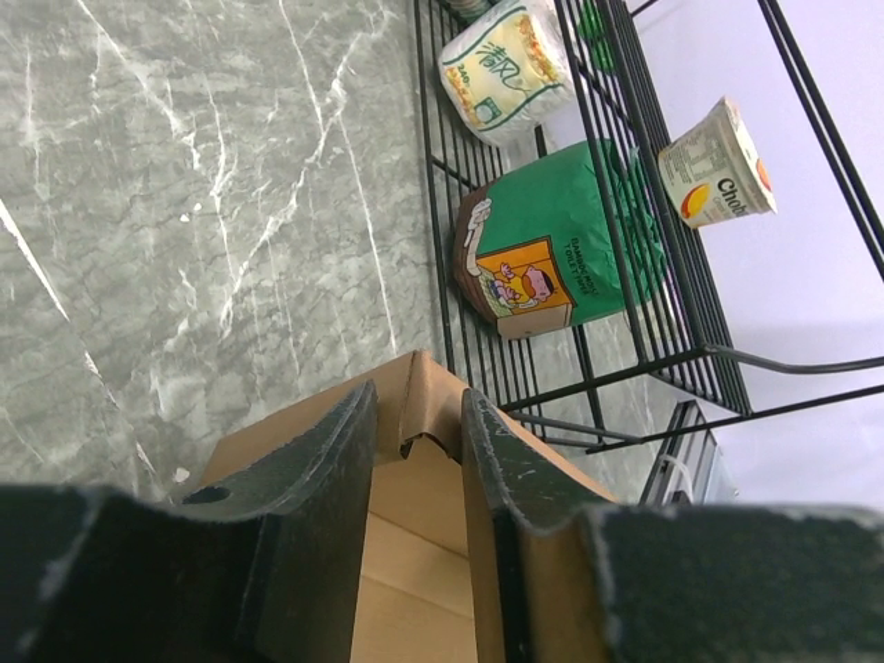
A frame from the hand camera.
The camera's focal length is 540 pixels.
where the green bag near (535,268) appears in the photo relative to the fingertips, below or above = Above
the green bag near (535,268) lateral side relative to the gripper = Right
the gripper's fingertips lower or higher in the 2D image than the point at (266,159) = Lower
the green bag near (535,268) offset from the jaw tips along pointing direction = 0.172 metres
